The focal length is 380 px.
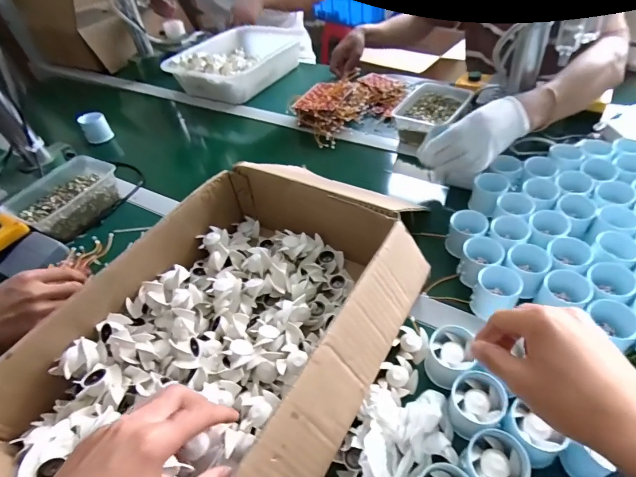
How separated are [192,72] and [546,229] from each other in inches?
34.80

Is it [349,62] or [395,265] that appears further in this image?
[349,62]

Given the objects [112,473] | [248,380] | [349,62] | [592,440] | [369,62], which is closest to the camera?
[592,440]

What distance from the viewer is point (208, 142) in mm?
1415

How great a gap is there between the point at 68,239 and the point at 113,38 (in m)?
0.977

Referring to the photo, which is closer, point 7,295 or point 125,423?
point 125,423

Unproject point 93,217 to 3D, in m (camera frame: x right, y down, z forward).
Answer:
(-0.412, -0.039, 0.738)

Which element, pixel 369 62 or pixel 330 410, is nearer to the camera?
pixel 330 410

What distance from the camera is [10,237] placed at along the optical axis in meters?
0.660

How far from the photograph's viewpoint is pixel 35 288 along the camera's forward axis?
0.522 m

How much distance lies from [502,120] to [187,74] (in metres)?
0.777

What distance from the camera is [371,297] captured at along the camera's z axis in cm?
39.8

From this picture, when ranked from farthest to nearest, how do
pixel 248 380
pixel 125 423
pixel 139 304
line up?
pixel 139 304
pixel 248 380
pixel 125 423

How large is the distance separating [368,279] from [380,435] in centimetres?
15.1

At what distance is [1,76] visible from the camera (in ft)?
2.388

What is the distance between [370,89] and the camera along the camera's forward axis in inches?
36.32

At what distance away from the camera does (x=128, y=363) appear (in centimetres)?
44.0

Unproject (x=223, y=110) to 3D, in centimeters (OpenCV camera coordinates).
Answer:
(-24.6, -33.9, 103.5)

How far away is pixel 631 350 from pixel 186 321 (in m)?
0.524

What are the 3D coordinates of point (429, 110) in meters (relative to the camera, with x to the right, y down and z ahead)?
(0.244, -0.279, 0.818)

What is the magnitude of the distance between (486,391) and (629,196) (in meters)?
0.390

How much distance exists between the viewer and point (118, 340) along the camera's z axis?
43.7 cm

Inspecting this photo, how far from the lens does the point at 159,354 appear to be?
0.461 metres
